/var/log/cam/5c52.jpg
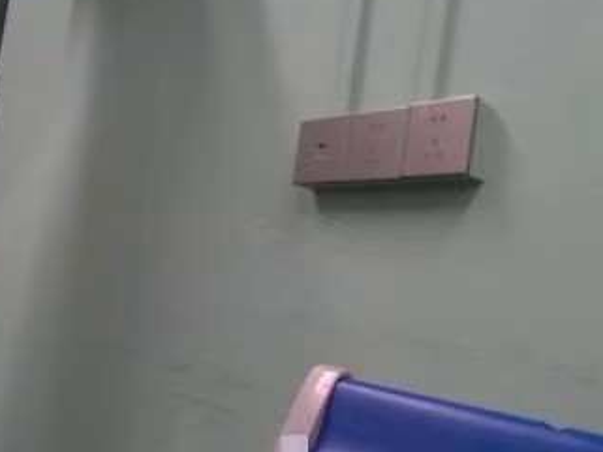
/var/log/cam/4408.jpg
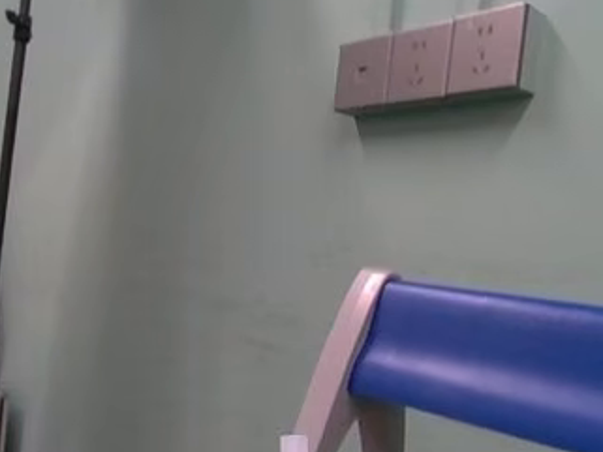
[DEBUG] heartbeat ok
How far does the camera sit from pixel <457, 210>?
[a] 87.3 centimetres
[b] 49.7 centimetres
a
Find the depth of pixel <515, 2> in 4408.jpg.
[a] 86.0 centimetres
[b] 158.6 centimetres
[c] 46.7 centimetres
a
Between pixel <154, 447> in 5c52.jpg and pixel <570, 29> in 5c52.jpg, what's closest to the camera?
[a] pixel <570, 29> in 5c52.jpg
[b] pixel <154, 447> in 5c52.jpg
a
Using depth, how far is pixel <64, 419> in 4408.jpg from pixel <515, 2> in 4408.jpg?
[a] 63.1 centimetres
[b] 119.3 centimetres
b
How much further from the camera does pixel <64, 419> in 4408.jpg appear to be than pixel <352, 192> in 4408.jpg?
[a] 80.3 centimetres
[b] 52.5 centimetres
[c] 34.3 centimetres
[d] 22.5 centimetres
b
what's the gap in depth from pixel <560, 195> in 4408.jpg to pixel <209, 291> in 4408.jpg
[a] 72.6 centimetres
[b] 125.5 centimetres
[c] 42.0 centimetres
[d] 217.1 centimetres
c
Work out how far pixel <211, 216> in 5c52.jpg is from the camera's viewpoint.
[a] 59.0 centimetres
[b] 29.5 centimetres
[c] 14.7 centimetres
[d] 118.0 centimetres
d
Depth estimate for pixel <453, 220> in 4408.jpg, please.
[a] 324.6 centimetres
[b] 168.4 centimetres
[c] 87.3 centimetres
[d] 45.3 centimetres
c
